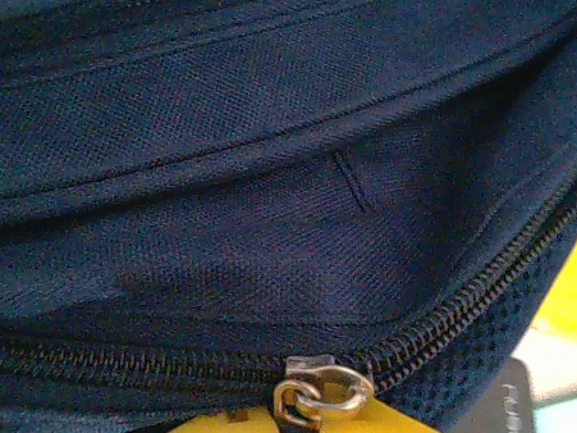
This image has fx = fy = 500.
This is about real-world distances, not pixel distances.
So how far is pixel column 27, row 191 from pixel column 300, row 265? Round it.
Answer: Close to 2 in.
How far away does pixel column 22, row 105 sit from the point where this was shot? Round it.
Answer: 4 in, roughly.
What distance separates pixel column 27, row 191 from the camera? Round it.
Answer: The depth is 4 in.
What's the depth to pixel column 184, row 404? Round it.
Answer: Its depth is about 3 in.
